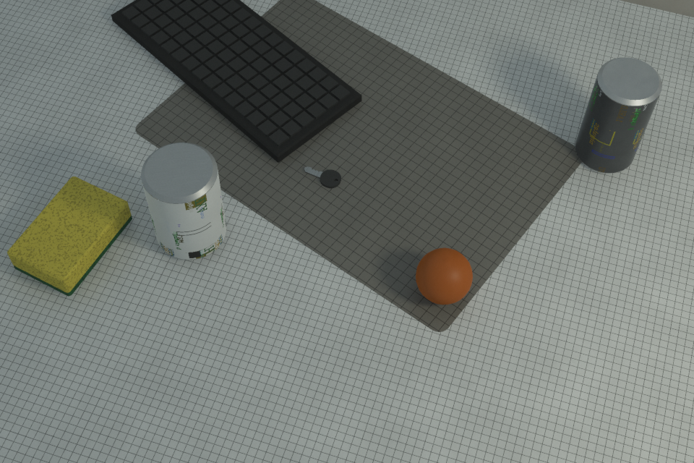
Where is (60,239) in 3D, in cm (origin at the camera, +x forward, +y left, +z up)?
(103.0, 29.1, -0.8)

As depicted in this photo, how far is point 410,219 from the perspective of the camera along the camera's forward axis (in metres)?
1.086

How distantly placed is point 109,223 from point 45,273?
0.266ft

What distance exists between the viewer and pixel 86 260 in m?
1.027

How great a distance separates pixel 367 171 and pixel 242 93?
173 millimetres

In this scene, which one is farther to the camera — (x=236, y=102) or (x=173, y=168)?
(x=236, y=102)

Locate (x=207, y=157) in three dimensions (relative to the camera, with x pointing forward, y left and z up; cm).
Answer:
(99.1, 13.6, 7.2)

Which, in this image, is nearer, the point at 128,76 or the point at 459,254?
the point at 459,254

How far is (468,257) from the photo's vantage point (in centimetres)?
106.1

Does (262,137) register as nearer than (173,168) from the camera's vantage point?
No

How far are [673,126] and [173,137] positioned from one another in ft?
1.869

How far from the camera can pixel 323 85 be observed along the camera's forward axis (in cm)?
116.7

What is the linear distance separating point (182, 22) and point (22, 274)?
1.215 feet

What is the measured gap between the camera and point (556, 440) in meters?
0.951

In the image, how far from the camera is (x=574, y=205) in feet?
3.609

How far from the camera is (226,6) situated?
1235 mm

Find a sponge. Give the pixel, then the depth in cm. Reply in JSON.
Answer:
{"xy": [70, 236], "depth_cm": 103.2}

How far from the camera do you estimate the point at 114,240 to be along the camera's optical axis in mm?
1064
